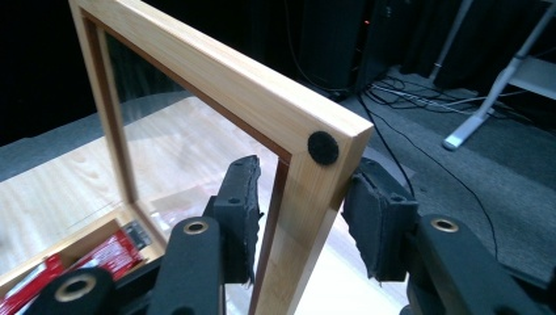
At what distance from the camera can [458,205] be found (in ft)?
3.99

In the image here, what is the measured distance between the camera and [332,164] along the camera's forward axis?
0.08 m

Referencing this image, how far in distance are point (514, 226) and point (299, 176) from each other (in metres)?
1.46

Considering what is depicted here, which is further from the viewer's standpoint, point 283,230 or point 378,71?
point 378,71

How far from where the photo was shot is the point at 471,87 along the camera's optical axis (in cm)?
179.0

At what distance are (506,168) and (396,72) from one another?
0.91 m

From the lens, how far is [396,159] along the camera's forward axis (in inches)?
55.01

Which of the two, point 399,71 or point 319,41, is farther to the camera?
point 399,71

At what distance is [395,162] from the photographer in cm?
138.8

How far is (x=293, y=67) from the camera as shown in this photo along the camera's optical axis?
5.286ft

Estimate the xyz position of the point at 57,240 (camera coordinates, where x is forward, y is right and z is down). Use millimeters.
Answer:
(367, -286, 109)

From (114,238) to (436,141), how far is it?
1.57 m

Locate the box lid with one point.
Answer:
[217,72]

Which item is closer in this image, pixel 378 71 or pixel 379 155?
pixel 379 155

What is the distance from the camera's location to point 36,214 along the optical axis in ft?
1.29

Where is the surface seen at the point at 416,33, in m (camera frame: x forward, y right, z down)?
(1.781, 0.873, -0.778)

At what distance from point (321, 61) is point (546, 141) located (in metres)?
1.28

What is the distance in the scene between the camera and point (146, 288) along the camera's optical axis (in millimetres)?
63
